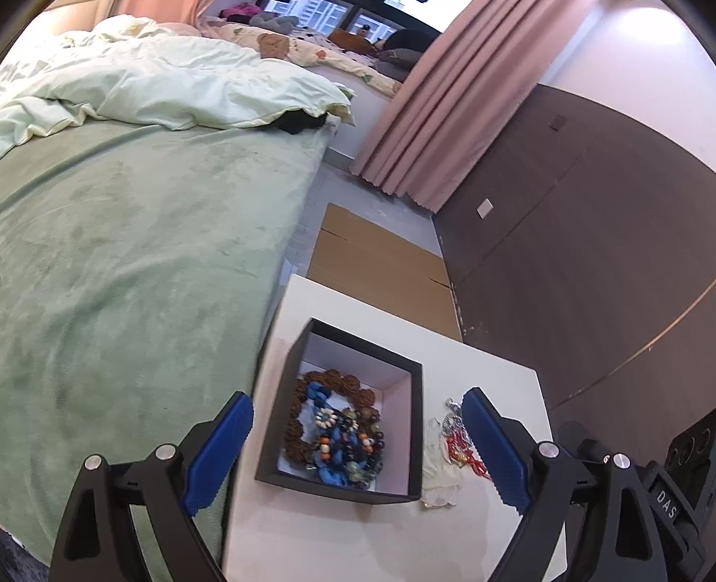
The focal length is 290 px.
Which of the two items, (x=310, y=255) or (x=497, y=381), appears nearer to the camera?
(x=497, y=381)

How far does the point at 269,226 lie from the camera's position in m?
0.363

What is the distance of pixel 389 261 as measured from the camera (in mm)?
1275

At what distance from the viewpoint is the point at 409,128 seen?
4.501 ft

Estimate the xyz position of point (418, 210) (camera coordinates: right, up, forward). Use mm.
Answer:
(397, 536, 1849)

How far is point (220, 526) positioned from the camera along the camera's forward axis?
13.5 centimetres

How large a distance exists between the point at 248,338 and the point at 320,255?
0.859 metres

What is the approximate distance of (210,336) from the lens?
22.8 cm

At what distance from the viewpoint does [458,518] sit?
8.35 inches

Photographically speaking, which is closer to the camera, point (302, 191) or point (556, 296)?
point (302, 191)

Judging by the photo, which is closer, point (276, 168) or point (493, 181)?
point (276, 168)

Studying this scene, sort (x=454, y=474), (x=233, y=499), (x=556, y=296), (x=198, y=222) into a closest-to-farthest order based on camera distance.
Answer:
1. (x=233, y=499)
2. (x=454, y=474)
3. (x=198, y=222)
4. (x=556, y=296)

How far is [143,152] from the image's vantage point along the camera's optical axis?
32.8cm

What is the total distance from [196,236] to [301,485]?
0.886ft

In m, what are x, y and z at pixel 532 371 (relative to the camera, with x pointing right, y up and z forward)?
(0.316, -0.140, 0.441)

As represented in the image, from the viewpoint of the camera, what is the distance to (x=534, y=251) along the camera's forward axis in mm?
964

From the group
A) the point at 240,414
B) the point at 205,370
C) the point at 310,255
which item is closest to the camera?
the point at 240,414

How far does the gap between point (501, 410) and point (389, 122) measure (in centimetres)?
147.6

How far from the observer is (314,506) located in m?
0.173

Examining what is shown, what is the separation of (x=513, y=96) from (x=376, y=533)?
6.039 feet

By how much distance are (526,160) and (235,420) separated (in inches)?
59.81

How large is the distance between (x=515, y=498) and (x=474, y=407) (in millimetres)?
42

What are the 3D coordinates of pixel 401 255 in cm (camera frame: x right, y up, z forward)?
(20.4, 16.7, 136.1)
